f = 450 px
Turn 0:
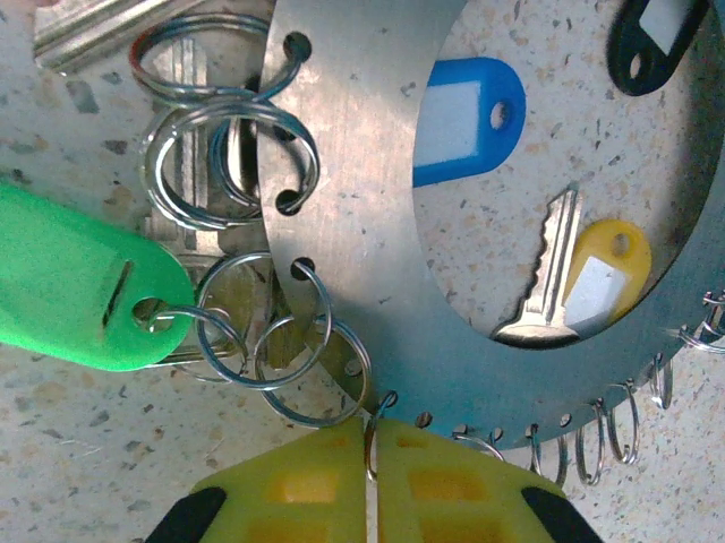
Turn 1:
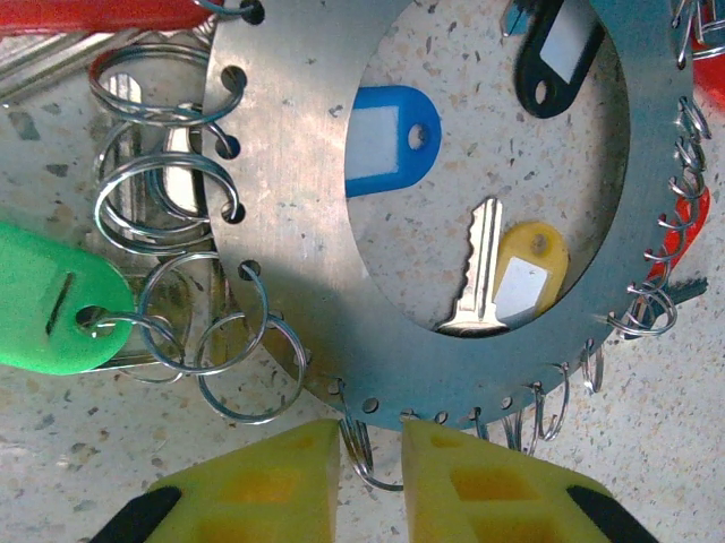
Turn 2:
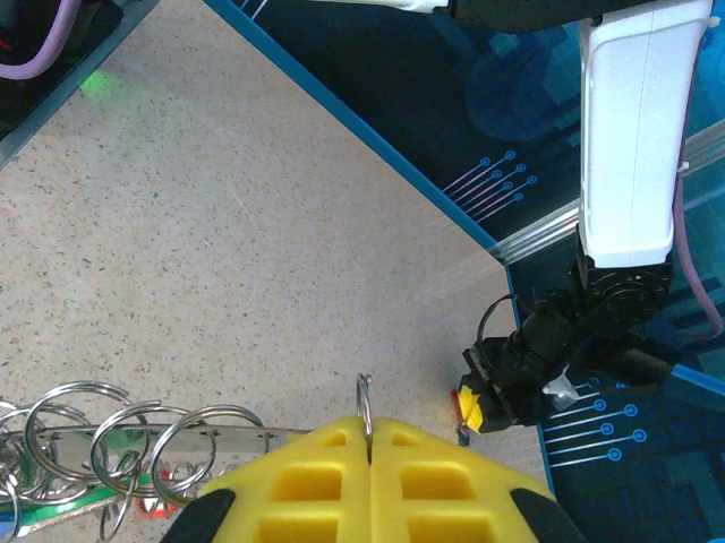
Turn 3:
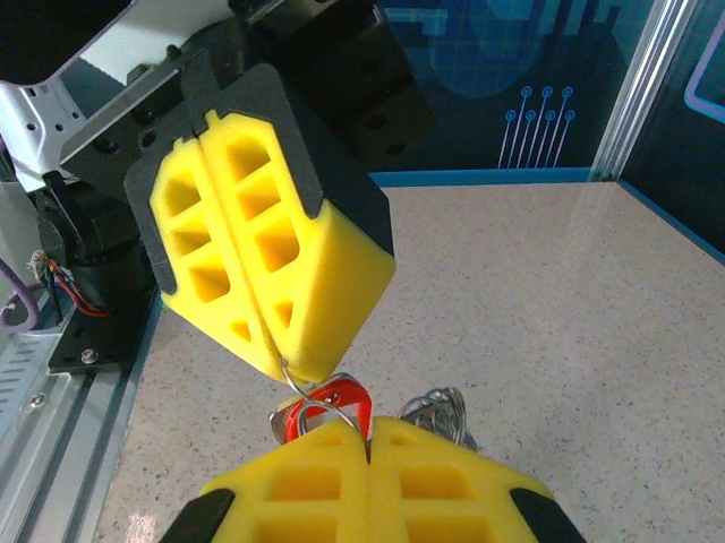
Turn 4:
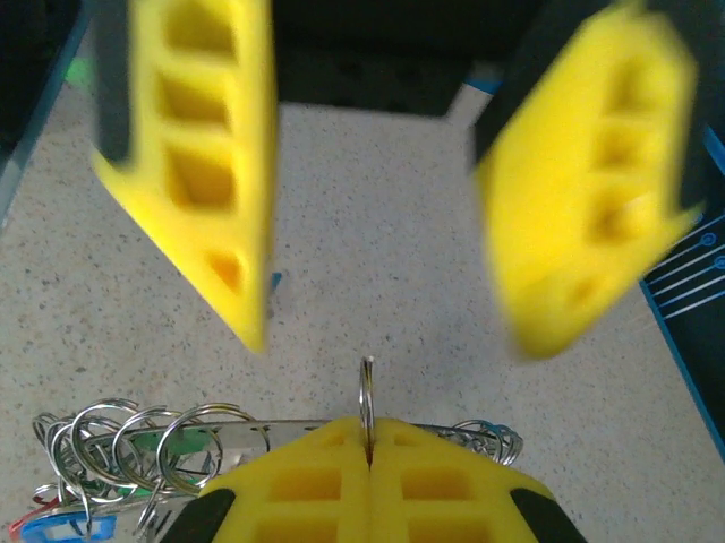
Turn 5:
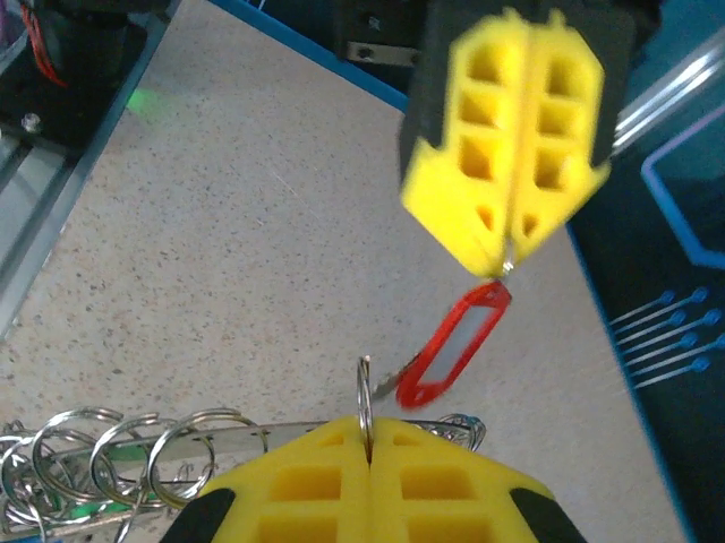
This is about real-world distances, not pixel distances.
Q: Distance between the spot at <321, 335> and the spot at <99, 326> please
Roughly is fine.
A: That's roughly 0.17 meters.
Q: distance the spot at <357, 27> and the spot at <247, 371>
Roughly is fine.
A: Best guess: 0.26 meters.
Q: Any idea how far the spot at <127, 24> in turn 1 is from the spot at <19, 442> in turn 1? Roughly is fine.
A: 0.08 meters
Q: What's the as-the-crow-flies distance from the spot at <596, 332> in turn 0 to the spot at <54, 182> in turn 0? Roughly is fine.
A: Approximately 0.13 meters.
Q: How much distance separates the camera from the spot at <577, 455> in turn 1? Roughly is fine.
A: About 0.16 meters.
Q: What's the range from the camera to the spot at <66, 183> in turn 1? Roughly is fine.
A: Maybe 0.08 meters.
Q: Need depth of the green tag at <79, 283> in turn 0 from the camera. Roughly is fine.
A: Roughly 0.06 meters from the viewpoint.
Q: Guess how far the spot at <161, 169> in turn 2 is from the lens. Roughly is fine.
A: Looks like 0.38 meters.
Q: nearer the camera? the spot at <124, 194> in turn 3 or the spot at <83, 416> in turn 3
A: The spot at <124, 194> in turn 3, it seems.
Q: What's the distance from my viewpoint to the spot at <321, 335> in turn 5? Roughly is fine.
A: Roughly 0.39 meters.
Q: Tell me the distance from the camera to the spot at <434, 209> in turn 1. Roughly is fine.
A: Roughly 0.11 meters.
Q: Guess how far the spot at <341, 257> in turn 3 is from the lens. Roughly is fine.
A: The spot at <341, 257> in turn 3 sits about 0.10 meters away.
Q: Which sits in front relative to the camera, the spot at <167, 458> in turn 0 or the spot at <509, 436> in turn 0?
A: The spot at <167, 458> in turn 0 is the nearer one.
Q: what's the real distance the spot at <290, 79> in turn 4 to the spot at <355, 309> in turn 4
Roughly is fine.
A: Straight line: 0.27 meters.
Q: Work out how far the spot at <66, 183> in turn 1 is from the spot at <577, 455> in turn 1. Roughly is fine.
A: Straight line: 0.18 meters.
